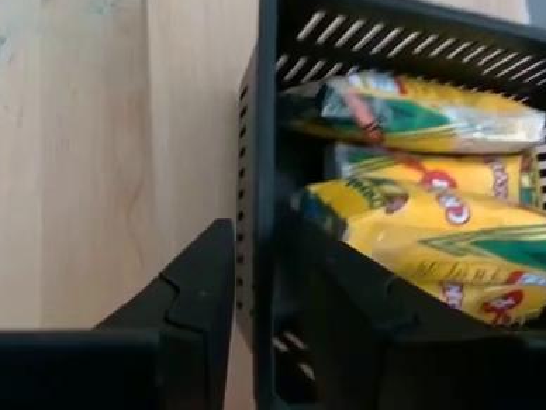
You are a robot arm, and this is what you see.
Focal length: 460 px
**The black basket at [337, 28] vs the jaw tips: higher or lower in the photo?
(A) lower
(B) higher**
B

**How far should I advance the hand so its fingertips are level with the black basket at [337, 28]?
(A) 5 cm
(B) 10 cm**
A

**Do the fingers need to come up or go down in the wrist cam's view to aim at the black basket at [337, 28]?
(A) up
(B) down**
A

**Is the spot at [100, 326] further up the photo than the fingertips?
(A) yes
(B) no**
B

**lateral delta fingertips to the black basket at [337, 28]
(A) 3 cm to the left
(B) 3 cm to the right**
B

